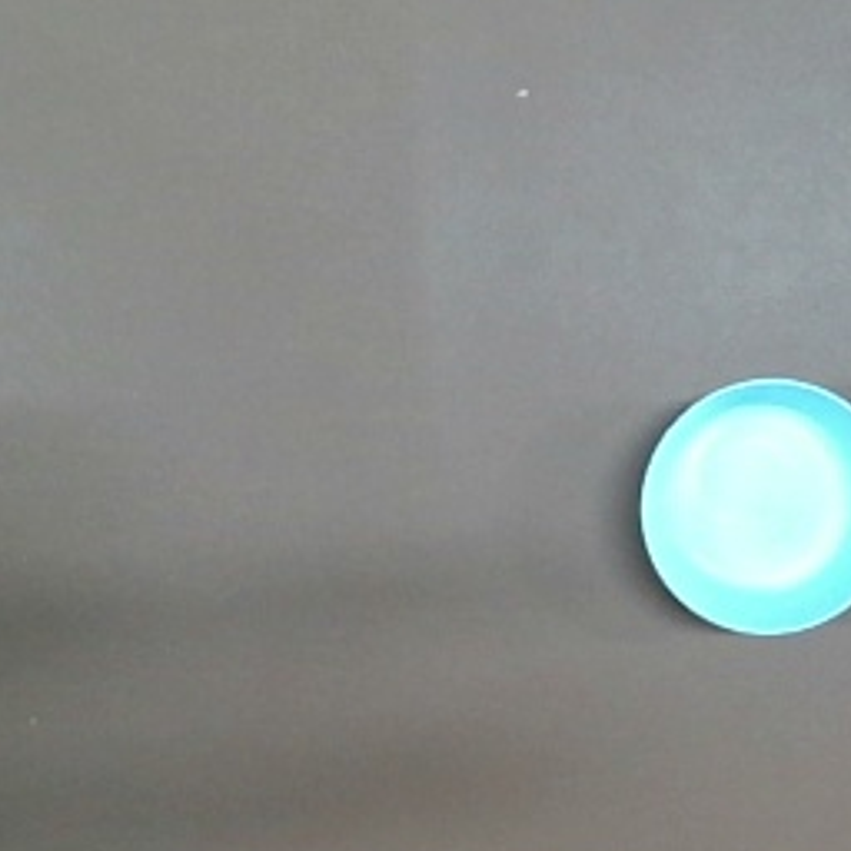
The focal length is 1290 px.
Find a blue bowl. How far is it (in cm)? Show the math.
Location: (769, 490)
Opposite edges: (769, 380), (769, 633)
Size in pixels = 633 - 380 = 253 px
True size ~ 12.0 cm
Depth = focal length * true size / size in pixels = 1290 * 12.0 / 253 = 61.2 cm
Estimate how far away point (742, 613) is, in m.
0.62
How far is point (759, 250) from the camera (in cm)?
62.2
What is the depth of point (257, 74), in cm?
60.7
